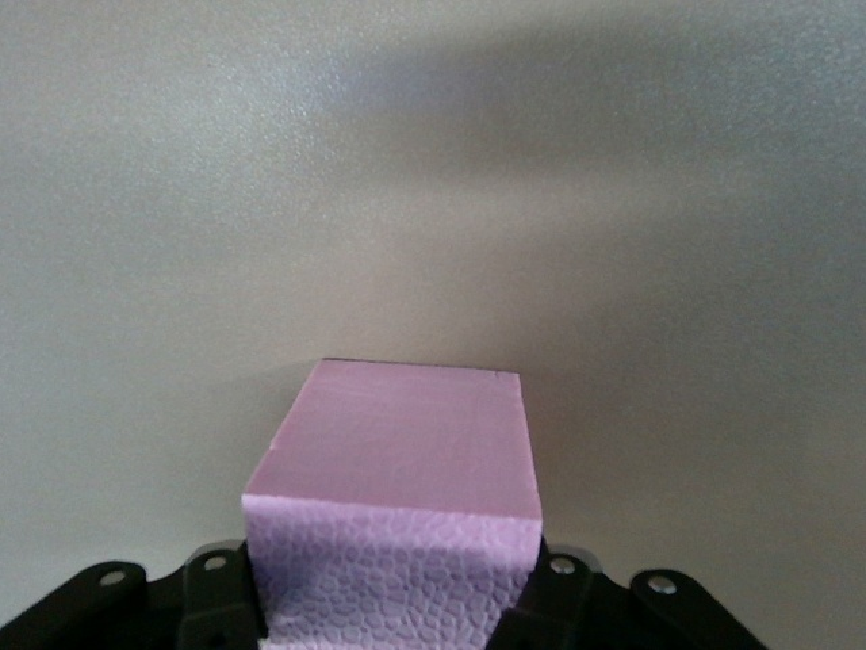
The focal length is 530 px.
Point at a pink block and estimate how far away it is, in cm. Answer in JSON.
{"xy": [393, 508], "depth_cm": 9.8}
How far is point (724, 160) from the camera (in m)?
0.131
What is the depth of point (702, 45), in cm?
12.2
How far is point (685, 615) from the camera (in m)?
0.097
